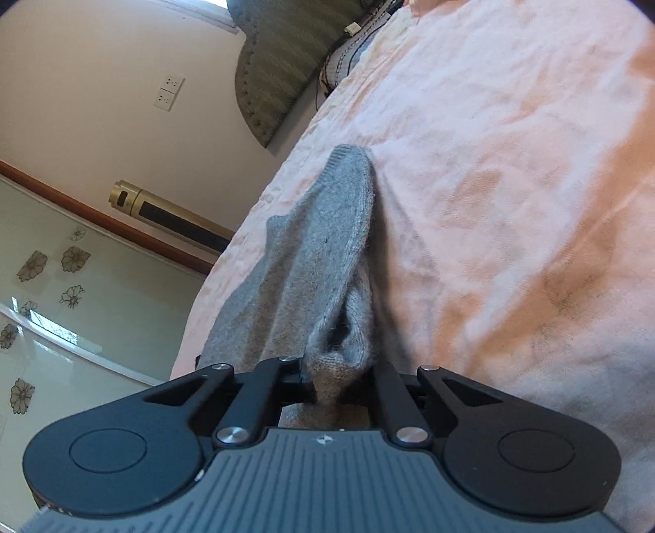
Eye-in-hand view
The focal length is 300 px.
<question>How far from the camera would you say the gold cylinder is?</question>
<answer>The distance between the lens and the gold cylinder is 45.7 inches.</answer>
